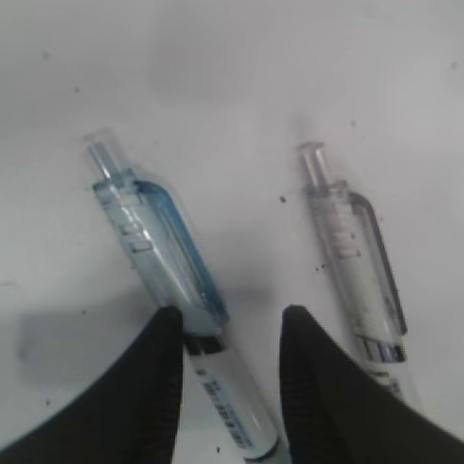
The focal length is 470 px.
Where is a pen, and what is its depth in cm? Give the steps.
Location: (343, 215)
Endpoints: (335, 284), (390, 266)
Span in the image = √((390 - 335)² + (284 - 266)²) = 58 px
Actual span ≈ 1.5 cm
Distance from the camera = focal length × actual span / span in the image = 470 × 1.5 / 58 = 12.2 cm
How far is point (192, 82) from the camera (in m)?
0.118
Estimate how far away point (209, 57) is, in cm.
11.8
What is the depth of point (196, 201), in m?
0.123
